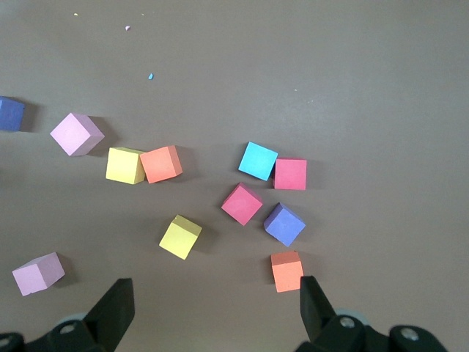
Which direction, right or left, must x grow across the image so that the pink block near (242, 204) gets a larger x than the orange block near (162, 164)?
right
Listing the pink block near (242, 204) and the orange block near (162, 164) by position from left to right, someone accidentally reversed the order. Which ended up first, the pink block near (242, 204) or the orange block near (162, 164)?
the pink block
